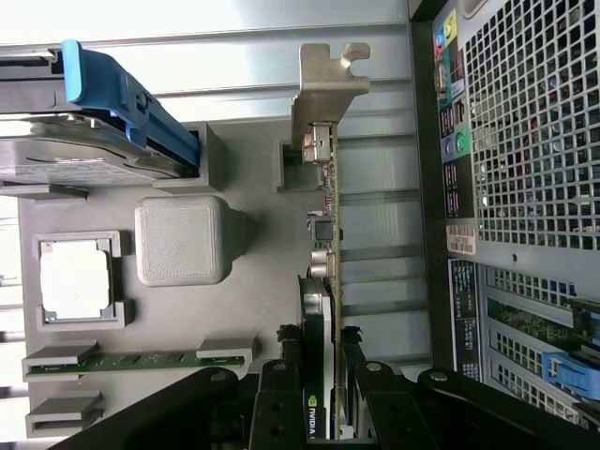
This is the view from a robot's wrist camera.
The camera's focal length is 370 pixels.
From the viewpoint of this photo, point <384, 112> is 26 cm away.
Comparing point <573, 94> with point <386, 33>, the object at greater depth is point <386, 33>.
Relative to the camera, point <77, 232> sits at a depth of 24 cm.
Judging by eye, point <394, 15> is 26 cm from the camera.
Point <566, 415> has a depth from the camera of 15 cm.
A string stretched from point <77, 232> to point <394, 15> would measure 26 cm.
